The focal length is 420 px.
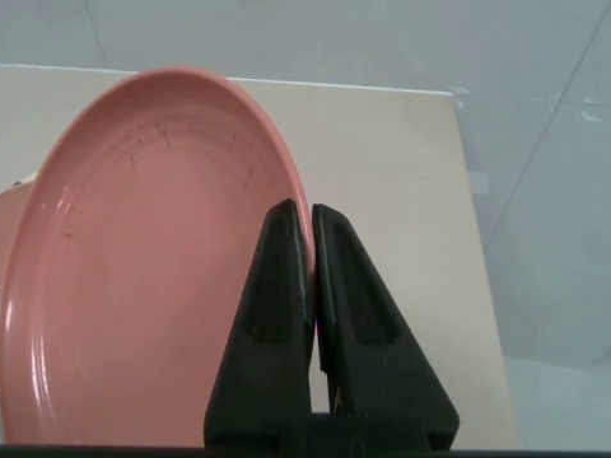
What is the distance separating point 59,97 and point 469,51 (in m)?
0.689

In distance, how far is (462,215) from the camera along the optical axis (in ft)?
1.802

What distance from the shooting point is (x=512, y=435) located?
1.179ft

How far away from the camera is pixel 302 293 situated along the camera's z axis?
0.308 feet

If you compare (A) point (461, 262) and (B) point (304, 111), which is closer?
(A) point (461, 262)

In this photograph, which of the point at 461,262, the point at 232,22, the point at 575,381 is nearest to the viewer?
the point at 461,262

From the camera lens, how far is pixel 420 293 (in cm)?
45.8

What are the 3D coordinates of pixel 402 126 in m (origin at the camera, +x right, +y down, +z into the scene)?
(0.150, -0.160, 0.660)

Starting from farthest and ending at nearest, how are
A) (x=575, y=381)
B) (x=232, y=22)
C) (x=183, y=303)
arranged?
(x=575, y=381)
(x=232, y=22)
(x=183, y=303)

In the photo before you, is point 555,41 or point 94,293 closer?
point 94,293

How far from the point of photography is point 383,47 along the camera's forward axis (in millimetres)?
659

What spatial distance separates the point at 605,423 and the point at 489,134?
953mm

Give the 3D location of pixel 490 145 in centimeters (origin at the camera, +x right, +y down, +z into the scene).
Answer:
(33.2, -15.1, 77.3)

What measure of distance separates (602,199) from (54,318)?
3.087ft

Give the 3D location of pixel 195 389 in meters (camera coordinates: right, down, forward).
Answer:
(-0.039, 0.057, 0.145)

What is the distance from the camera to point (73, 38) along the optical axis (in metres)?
0.709

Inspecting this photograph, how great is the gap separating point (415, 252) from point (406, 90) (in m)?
0.341

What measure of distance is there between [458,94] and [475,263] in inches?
13.60

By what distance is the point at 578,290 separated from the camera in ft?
3.393

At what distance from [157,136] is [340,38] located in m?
0.560

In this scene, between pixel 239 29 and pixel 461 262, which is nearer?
pixel 461 262

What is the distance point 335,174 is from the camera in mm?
600

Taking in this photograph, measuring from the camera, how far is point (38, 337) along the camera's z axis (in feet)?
0.609
